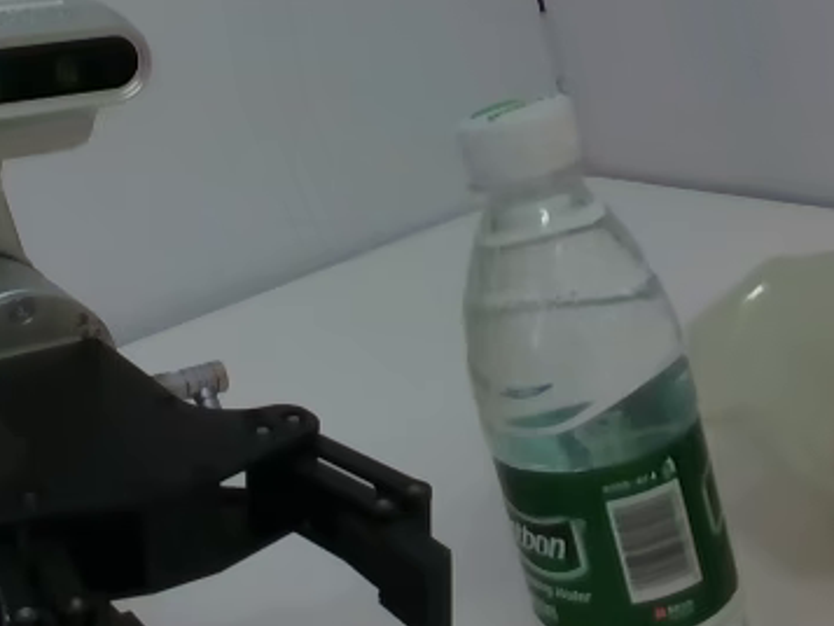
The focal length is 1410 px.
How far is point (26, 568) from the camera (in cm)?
30.8
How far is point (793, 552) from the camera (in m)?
0.466
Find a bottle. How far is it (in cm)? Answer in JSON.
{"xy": [601, 473], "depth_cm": 38.3}
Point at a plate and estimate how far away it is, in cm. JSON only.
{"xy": [811, 332], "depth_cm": 53.8}
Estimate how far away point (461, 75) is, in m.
0.990
